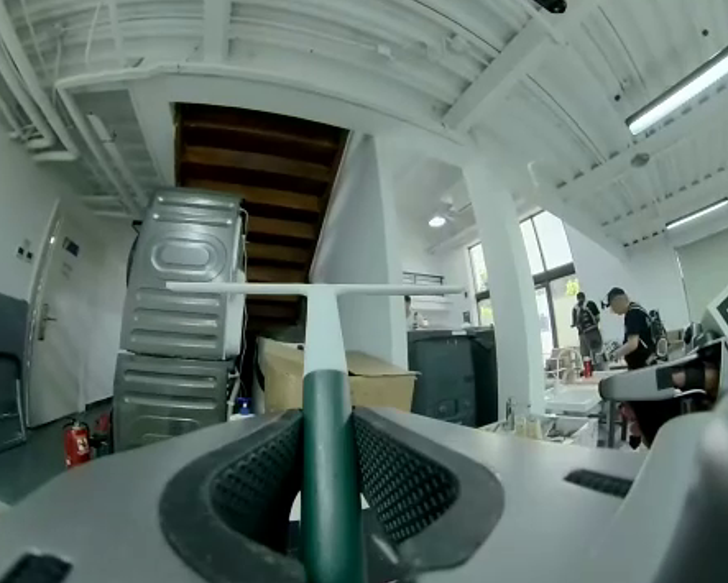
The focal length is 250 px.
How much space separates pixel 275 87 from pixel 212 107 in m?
0.604

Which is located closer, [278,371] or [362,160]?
[278,371]

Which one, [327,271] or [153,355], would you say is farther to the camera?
[327,271]

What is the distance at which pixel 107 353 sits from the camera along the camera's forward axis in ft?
6.238

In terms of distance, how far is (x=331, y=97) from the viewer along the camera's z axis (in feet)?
4.208

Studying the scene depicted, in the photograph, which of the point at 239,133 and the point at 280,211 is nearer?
the point at 239,133

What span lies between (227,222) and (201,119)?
99.2 cm

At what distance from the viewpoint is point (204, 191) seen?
1.035 metres

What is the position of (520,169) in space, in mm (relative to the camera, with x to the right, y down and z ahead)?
(1638, -1227, 2273)

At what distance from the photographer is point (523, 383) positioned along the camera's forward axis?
4.639 ft

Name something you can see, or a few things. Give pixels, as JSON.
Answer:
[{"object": "blade", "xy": [316, 288]}, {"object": "green handle", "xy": [329, 485]}]

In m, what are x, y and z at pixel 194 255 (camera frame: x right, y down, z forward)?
(-0.768, -0.170, 0.965)

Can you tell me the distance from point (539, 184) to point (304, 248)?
2671 millimetres

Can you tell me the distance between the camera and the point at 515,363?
1490mm

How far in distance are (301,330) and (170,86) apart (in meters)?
1.846

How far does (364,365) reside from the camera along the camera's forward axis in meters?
1.103

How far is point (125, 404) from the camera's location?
0.689 metres

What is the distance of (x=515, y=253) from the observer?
1.611 meters
